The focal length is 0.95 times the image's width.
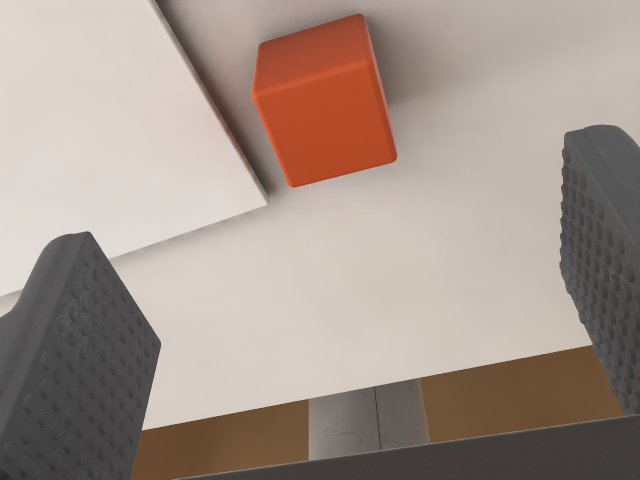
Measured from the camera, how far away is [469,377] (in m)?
1.290

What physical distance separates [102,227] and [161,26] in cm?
8.3

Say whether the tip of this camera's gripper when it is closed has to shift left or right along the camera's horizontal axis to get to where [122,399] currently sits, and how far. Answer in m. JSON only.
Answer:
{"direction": "left", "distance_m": 0.044}

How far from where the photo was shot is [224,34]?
18.7 cm

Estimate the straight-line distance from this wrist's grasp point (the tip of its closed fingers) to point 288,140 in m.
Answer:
0.053

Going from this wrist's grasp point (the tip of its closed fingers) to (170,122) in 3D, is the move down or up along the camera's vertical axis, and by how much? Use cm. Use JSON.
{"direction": "up", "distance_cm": 4.1}

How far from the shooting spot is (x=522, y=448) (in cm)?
6.2

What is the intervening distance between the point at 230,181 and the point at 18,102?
71 mm

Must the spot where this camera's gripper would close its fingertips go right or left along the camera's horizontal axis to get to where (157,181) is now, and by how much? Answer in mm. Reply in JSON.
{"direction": "left", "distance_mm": 60}

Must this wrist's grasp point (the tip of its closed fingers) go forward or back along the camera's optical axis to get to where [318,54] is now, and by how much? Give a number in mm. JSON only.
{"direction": "forward", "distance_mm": 37}

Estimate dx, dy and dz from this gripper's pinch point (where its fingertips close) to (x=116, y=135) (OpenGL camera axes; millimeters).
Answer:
(-70, 37, -69)

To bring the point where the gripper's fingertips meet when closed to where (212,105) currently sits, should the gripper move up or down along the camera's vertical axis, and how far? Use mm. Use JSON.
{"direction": "up", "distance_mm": 46}

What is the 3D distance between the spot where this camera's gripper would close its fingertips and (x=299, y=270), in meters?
0.123

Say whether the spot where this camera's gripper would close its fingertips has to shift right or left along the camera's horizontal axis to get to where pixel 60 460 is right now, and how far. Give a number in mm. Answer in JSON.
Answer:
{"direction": "left", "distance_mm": 46}

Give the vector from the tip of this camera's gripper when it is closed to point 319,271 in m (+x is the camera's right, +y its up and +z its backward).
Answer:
(-0.003, -0.011, -0.122)

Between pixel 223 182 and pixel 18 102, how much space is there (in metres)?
0.069

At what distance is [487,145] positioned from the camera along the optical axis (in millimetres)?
214

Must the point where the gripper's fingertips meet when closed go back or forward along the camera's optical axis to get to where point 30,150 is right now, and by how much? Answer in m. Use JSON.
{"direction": "forward", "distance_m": 0.073}

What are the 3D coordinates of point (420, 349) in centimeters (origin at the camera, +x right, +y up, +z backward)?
(4.8, -5.2, -28.8)

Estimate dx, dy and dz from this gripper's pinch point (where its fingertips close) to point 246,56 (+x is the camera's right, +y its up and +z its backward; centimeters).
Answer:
(-2.6, 6.0, -6.0)
